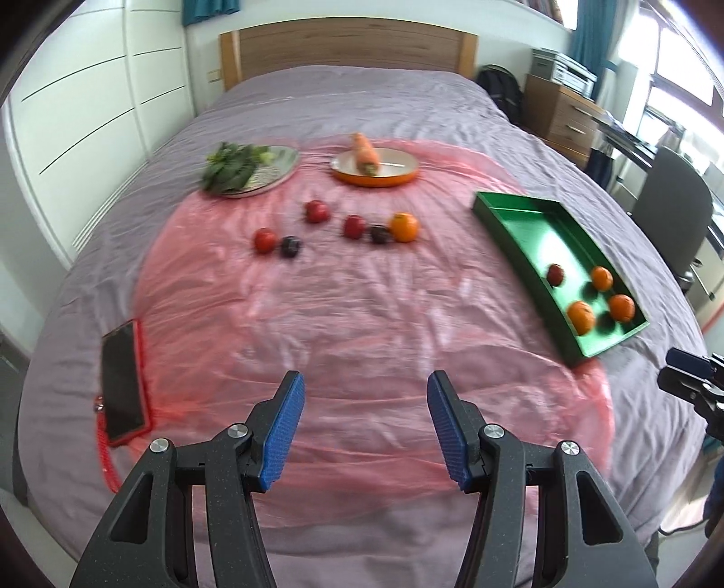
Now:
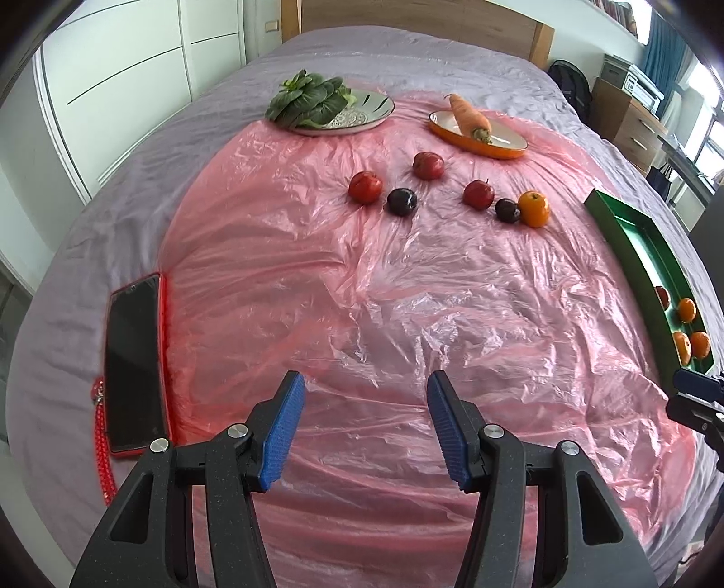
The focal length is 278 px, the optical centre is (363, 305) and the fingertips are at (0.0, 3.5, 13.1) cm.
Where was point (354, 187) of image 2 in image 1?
[254, 242]
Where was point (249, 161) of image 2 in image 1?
[186, 231]
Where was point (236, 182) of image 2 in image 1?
[178, 248]
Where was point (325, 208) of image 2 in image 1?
[235, 261]
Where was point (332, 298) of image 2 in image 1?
[235, 322]
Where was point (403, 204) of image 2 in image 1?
[287, 249]
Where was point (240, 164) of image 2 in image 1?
[180, 234]
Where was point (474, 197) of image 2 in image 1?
[349, 230]
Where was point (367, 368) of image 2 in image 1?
[253, 361]
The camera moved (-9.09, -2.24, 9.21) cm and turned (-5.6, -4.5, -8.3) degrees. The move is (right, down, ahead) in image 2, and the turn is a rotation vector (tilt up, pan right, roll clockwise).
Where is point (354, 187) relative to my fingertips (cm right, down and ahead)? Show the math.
In image 1: (254, 242)
Lens distortion: too large to triangulate
Estimated depth ≈ 24.1 cm
Right of the camera ≈ -0.8 cm
Down from the camera ≈ -10.9 cm
From the fingertips = (right, down, depth) − fingertips = (-0.8, -10.9, 24.1) − (0.0, 3.5, 13.1) = (-0.8, -14.4, 11.0) cm
Between the fingers? no
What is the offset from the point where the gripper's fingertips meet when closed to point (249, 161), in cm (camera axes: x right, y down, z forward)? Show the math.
In image 1: (186, 231)
Lens distortion: too large to triangulate
Estimated depth ≈ 25.5 cm
Right of the camera ≈ -12.4 cm
Down from the camera ≈ -15.6 cm
From the fingertips = (right, down, depth) − fingertips = (-12.4, -15.6, 25.5) − (0.0, 3.5, 13.1) = (-12.4, -19.1, 12.4) cm
Between the fingers? no
